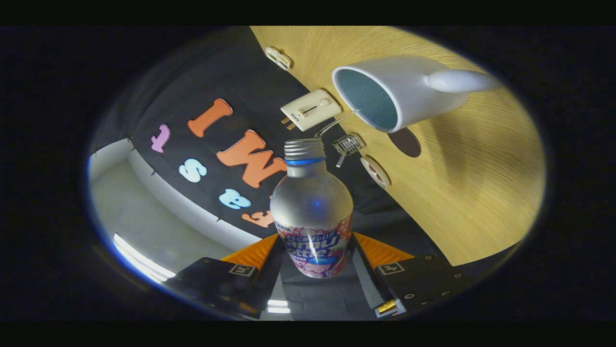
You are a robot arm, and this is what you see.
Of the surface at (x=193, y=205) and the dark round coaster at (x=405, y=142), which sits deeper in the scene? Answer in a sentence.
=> I think the surface at (x=193, y=205).
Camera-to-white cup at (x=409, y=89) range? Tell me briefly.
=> 6.8 cm.
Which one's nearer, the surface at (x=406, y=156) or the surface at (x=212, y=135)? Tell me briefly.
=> The surface at (x=406, y=156), by the look of it.
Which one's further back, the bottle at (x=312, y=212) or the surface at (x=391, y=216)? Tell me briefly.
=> The surface at (x=391, y=216), I'd say.
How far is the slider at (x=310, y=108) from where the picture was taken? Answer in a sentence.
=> I'd say 41.5 cm.
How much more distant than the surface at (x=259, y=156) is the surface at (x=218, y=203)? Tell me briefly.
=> About 19.7 cm.
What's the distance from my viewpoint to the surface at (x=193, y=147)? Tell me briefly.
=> Looks like 74.8 cm.
